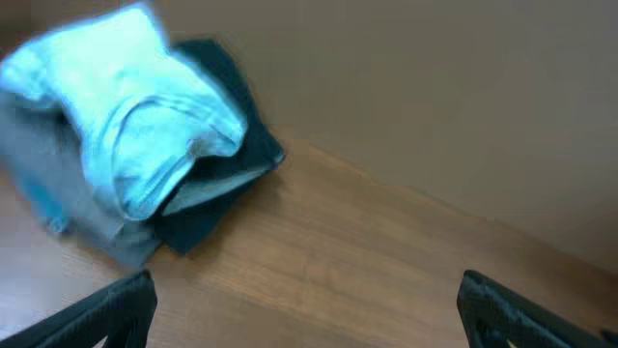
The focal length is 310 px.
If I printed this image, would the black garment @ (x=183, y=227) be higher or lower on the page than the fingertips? Higher.
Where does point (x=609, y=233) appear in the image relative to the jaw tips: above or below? Above.
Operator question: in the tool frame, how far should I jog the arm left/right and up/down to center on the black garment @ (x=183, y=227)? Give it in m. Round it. Left by 0.14 m / down by 0.13 m.
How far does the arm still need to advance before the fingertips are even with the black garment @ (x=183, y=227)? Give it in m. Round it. 0.21 m.
